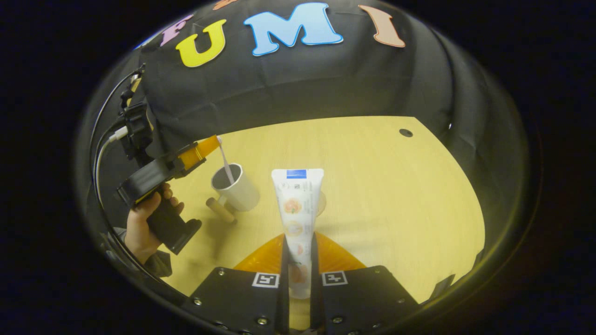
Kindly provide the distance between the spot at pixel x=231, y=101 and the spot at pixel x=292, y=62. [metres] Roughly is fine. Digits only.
0.34
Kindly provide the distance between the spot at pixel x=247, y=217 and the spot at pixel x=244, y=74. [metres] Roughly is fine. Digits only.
0.63
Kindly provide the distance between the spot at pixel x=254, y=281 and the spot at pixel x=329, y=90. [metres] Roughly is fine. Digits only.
0.65
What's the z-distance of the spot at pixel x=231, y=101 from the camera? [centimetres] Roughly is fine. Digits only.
58
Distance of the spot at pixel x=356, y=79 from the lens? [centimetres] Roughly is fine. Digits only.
46
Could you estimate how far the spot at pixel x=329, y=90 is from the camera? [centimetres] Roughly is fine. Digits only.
52
